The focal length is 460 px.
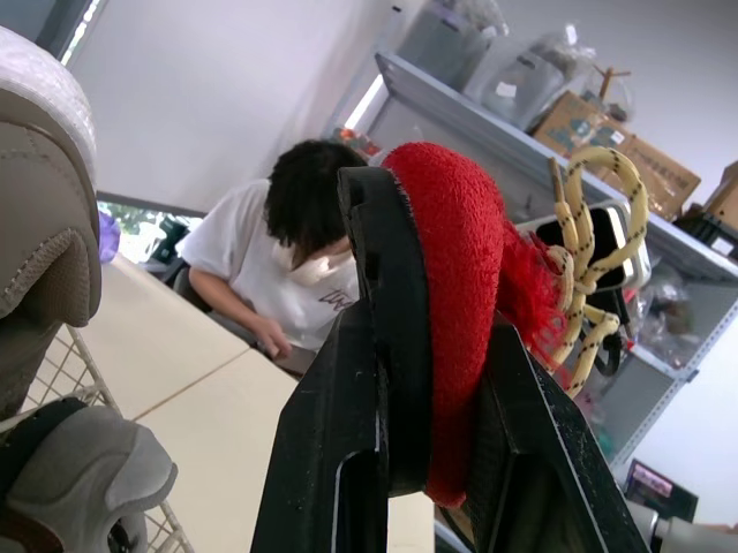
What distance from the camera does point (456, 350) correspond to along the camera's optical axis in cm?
6.8

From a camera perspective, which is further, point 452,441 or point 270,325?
point 270,325

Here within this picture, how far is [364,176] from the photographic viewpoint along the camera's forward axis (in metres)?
0.09

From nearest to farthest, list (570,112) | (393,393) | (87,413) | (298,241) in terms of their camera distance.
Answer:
1. (393,393)
2. (87,413)
3. (298,241)
4. (570,112)

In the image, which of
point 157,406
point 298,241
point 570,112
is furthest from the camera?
point 570,112

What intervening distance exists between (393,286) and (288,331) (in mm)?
966

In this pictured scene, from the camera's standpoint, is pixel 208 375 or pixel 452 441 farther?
pixel 208 375

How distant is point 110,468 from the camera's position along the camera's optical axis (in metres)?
0.19

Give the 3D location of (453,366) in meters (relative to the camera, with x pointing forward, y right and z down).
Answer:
(0.068, 0.012, 0.013)

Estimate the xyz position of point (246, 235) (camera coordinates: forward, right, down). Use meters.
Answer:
(0.973, -0.271, -0.088)

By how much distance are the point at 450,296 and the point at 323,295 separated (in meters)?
0.96

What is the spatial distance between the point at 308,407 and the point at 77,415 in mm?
192

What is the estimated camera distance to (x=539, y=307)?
3.95 inches

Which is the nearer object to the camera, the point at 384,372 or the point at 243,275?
the point at 384,372

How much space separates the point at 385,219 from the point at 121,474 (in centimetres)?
18.2

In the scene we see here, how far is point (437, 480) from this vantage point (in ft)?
0.24

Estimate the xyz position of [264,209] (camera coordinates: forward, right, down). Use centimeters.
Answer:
(92.7, -22.0, -13.8)

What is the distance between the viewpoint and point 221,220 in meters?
0.96

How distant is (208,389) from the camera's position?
0.56 meters

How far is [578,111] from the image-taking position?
4.488ft

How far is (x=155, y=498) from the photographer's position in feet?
0.64

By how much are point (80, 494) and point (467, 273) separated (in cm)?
19.9
